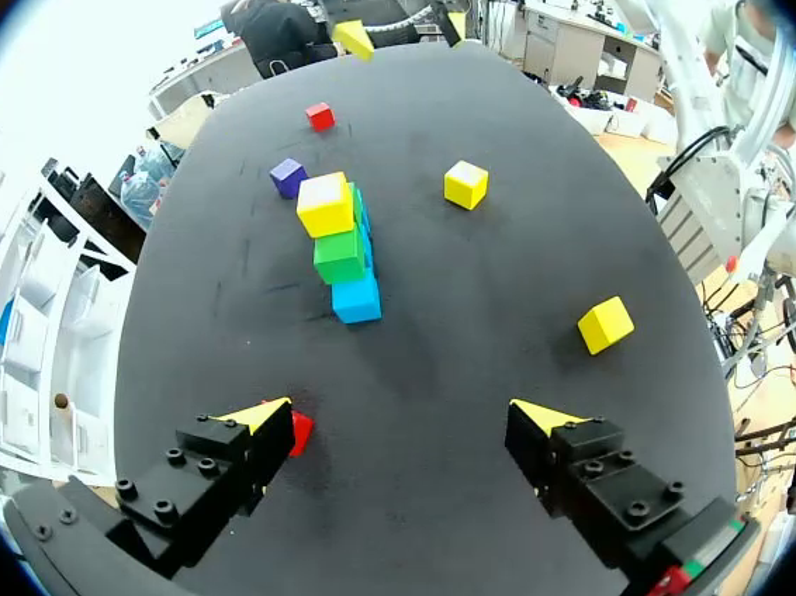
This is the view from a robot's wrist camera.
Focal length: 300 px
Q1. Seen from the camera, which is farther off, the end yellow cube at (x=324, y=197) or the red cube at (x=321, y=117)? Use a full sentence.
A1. Comparing the end yellow cube at (x=324, y=197) with the red cube at (x=321, y=117), the object at greater depth is the red cube.

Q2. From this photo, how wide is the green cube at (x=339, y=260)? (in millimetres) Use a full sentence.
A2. Edge to edge, the green cube at (x=339, y=260) spans 33mm.

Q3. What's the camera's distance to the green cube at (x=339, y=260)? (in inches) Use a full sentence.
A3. The camera sees the green cube at (x=339, y=260) at a depth of 7.4in.

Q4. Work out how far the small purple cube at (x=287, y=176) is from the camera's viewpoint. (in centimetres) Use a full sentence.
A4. Along the camera's viewing axis, the small purple cube at (x=287, y=176) is 28.0cm out.

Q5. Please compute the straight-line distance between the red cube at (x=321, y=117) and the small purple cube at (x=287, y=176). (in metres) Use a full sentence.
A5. The real-world distance between the red cube at (x=321, y=117) and the small purple cube at (x=287, y=176) is approximately 0.140m.

